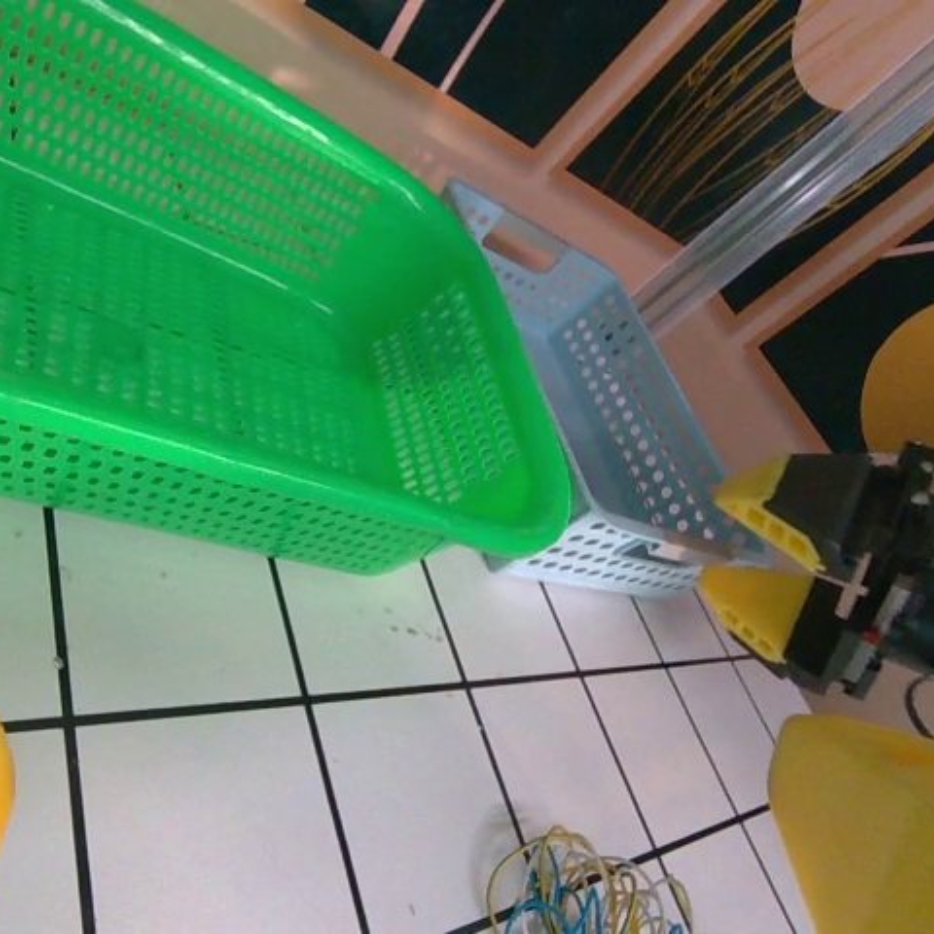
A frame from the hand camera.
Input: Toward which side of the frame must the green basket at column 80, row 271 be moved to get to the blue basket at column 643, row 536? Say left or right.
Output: right
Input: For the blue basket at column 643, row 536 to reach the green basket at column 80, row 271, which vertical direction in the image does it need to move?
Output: up
